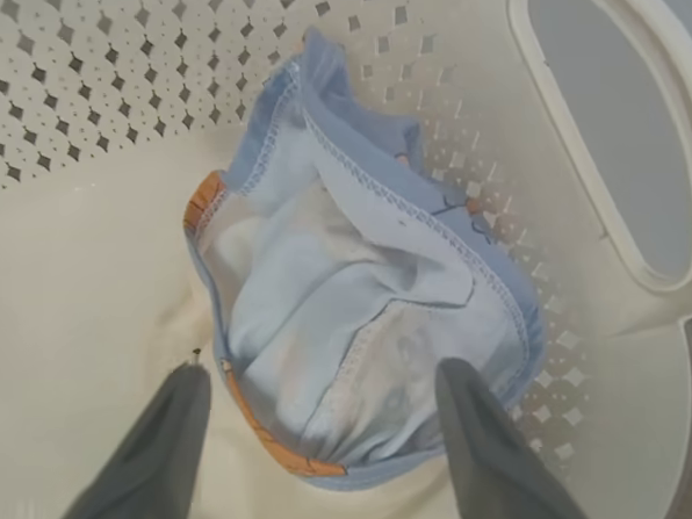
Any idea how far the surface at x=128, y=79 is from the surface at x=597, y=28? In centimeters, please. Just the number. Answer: 26.3
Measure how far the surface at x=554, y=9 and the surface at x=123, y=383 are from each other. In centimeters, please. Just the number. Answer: 29.4
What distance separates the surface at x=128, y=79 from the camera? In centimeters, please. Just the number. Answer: 19.6
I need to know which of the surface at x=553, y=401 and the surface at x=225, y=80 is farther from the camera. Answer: surface at x=225, y=80
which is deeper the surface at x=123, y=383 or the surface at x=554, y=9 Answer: surface at x=554, y=9
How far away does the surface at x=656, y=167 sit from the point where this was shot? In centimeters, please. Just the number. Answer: 31.6
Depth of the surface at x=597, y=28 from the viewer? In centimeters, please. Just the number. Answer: 32.4
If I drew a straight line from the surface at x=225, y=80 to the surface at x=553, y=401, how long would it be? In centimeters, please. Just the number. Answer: 16.2
